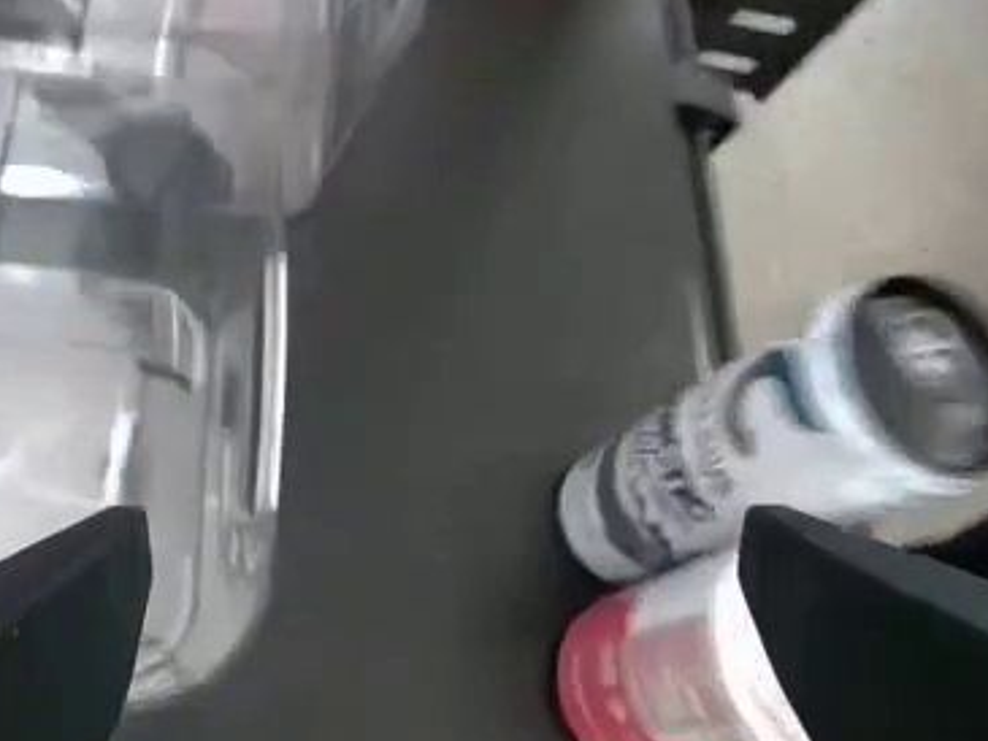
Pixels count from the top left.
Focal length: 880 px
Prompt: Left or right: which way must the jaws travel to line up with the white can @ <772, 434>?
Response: From what I can see, right.

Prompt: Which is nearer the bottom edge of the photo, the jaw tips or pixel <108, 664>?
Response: Pixel <108, 664> is closer to the bottom edge than the jaw tips.

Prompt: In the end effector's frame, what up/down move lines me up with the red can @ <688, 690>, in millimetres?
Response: The up/down move of the end effector in its own frame that lines it up with the red can @ <688, 690> is 103 millimetres down.

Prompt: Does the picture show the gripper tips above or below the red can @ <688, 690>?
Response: The gripper tips appear above the red can @ <688, 690> in the picture.

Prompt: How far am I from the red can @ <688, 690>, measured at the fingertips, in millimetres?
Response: 164 millimetres in a straight line.

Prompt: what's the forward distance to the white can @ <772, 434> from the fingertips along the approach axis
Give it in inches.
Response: Still 4.5 inches.

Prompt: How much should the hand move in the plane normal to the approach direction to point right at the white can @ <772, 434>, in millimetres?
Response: Shift 94 millimetres to the right and 31 millimetres down.

